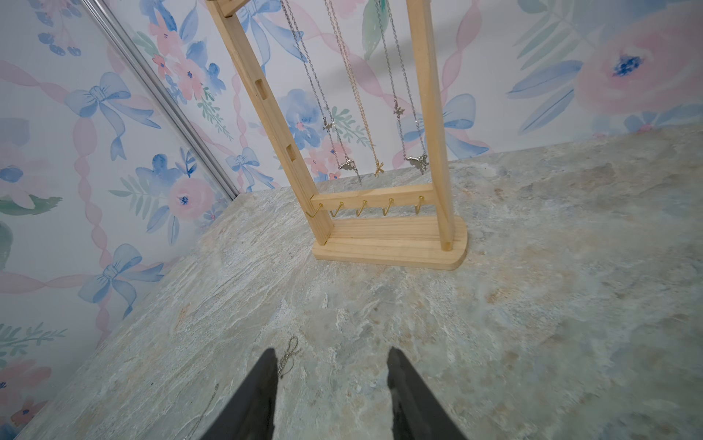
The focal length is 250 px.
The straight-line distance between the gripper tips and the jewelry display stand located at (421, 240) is 30.0 centimetres.
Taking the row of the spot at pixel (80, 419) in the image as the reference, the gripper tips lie above it.
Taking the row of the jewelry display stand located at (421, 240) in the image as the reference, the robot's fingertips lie below it.
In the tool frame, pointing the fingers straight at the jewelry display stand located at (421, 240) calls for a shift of 12.4 centimetres right and 10.1 centimetres down.
